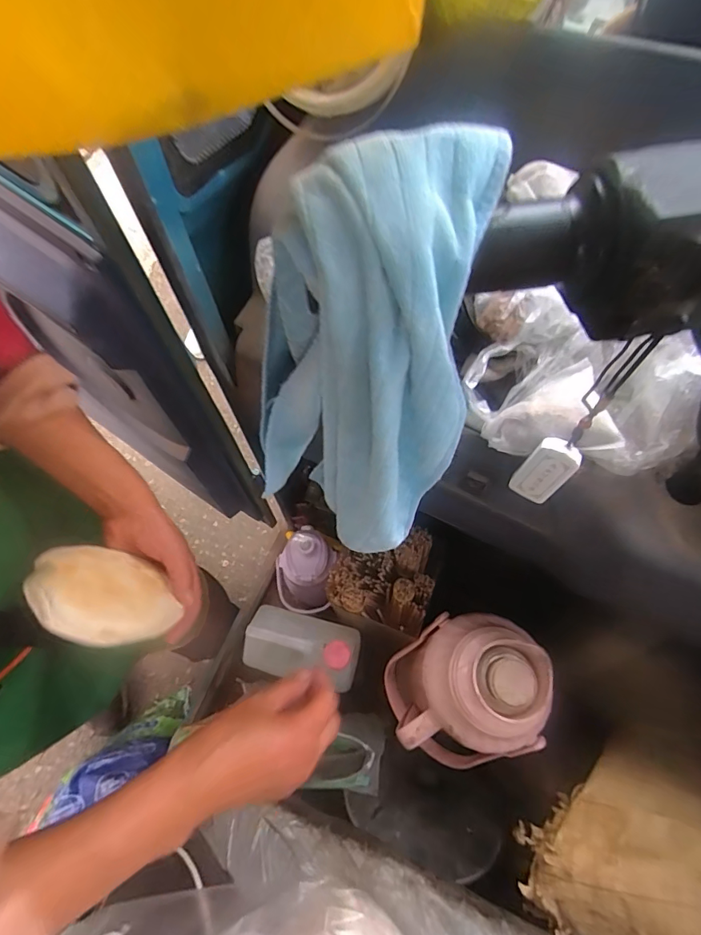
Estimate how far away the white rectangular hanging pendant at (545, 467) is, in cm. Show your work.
Edges: (567, 442), (519, 496)
True span ≈ 5.3 cm
Span in the image = √((567 − 519)² + (496 − 442)²) = 72 px
Focal length ≈ 450 px
Distance from the camera = focal length × true span / span in the image = 450 × 5.3 / 72 = 33.1 cm
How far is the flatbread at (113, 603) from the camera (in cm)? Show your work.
Edges: (26, 604), (181, 604)
True span ≈ 12.8 cm
Span in the image = 181 − 26 = 155 px
Distance from the camera = focal length × true span / span in the image = 450 × 12.8 / 155 = 37.2 cm
